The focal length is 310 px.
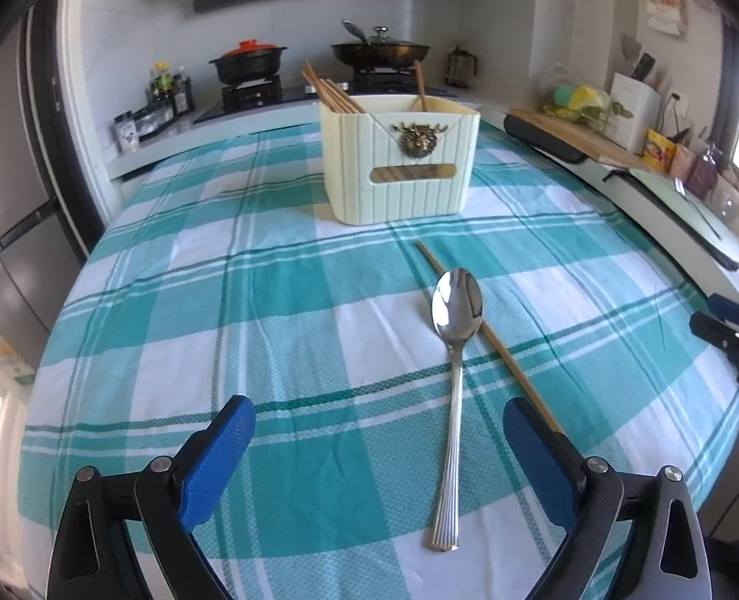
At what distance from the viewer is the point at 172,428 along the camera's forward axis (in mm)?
168

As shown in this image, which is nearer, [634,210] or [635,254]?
[635,254]

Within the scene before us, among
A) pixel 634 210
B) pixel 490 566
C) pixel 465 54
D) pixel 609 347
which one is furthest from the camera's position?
pixel 465 54

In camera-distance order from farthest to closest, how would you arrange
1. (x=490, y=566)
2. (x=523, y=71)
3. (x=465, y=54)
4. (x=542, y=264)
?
(x=465, y=54) > (x=523, y=71) > (x=542, y=264) > (x=490, y=566)

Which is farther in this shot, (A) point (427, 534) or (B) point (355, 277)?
(B) point (355, 277)

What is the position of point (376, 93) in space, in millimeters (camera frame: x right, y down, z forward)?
(14, -577, 723)

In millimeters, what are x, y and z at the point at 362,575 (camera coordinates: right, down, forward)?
(-5, 140, 111)

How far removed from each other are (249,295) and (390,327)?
0.410ft

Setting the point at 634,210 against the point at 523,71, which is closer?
the point at 634,210

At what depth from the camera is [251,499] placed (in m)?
0.140

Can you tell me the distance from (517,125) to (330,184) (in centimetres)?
53.8

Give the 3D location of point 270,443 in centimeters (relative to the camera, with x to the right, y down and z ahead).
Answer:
(-6.1, 8.6, 16.6)

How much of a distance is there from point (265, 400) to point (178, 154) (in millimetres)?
710

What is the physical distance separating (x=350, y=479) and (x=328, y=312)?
0.128m

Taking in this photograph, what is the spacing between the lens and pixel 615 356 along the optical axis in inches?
7.99

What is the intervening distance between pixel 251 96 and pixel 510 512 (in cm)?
104.8

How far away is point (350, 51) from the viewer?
2.314 feet

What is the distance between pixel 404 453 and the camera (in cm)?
16.3

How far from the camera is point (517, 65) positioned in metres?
0.727

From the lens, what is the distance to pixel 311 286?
0.262 meters

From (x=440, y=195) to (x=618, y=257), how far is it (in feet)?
0.826

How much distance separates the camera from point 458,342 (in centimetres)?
21.5

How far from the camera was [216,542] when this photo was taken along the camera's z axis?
0.388ft
